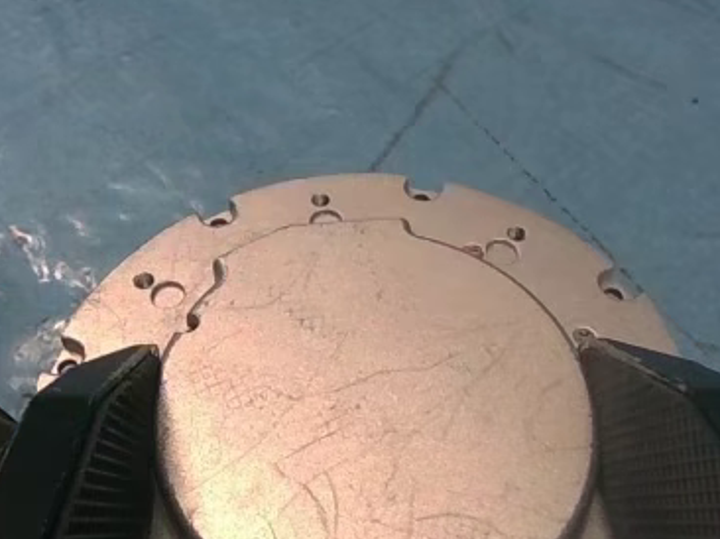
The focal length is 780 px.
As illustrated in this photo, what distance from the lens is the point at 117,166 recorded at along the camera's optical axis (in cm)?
20.1

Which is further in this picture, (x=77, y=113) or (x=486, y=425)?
(x=77, y=113)

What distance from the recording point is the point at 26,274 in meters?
0.177

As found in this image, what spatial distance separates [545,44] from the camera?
0.231 m

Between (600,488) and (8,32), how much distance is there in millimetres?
227

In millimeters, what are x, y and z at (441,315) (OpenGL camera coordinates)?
(11, -6, -109)

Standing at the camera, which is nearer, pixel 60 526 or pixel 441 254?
pixel 60 526

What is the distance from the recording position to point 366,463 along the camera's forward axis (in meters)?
0.094

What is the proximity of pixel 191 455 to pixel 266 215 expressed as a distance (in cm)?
4.6

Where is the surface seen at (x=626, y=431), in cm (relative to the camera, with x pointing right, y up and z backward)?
(3.1, -1.9, -9.3)

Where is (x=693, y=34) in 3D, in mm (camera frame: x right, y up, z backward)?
(95, 68, -234)

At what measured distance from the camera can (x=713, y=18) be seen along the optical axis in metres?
0.238

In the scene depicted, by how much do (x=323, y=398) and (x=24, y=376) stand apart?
89 millimetres

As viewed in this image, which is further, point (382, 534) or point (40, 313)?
point (40, 313)

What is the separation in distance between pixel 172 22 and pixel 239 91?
43 millimetres

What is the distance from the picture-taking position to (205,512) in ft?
0.291

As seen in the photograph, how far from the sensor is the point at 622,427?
0.307 ft

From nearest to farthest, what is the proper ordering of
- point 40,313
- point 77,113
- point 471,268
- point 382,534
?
point 382,534, point 471,268, point 40,313, point 77,113

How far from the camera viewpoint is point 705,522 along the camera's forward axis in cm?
7.6

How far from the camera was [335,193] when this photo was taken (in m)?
0.131

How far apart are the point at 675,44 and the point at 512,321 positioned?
0.516 ft

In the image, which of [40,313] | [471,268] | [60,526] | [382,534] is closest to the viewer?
[60,526]
